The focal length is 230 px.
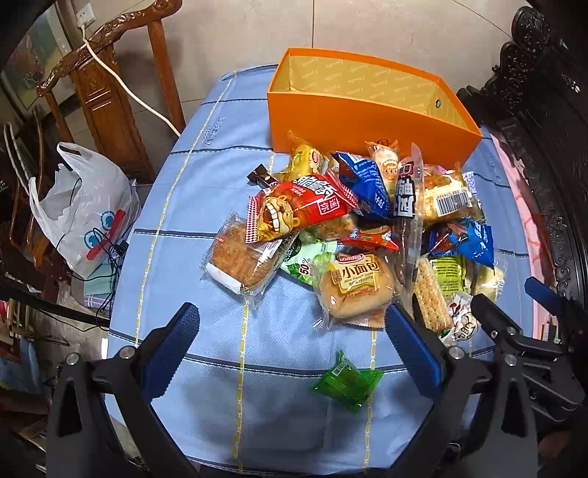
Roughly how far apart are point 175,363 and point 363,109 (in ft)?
1.02

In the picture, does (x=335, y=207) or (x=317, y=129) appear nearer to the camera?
(x=335, y=207)

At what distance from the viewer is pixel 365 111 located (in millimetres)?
246

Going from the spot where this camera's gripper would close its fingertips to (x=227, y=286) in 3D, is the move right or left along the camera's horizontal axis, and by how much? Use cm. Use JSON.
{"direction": "left", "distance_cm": 6.5}

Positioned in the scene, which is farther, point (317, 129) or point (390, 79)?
point (390, 79)

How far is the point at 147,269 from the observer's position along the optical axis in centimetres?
27.1

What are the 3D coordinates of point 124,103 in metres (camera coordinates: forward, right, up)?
(0.382, -0.441, 0.364)

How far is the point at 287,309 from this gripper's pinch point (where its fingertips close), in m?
0.13

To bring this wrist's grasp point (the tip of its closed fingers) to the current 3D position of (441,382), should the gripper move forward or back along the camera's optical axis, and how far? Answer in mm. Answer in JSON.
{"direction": "back", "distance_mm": 77}

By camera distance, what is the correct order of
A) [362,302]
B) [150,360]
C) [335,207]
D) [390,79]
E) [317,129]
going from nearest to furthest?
[150,360] → [362,302] → [335,207] → [317,129] → [390,79]

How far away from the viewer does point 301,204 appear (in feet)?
0.70

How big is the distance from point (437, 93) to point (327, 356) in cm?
53.0

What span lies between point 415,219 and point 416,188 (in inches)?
1.21

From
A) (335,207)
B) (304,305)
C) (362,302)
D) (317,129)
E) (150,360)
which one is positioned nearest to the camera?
(150,360)

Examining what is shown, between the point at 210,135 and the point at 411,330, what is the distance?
0.43 metres

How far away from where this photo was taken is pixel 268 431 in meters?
0.19

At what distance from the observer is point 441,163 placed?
0.30m

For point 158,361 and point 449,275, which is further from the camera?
point 449,275

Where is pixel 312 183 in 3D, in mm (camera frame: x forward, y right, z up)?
(239, 22, 64)

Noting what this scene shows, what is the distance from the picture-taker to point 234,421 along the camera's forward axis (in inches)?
7.70

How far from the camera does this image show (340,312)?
198 mm

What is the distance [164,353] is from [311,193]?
0.629ft

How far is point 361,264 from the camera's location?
0.656 feet

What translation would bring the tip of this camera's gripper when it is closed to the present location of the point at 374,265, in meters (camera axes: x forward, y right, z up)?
(0.066, 0.075, 0.013)

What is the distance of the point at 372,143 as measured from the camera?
278mm

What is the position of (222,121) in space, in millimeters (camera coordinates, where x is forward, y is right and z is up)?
(386, -138, 239)

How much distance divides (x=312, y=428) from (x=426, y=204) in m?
0.29
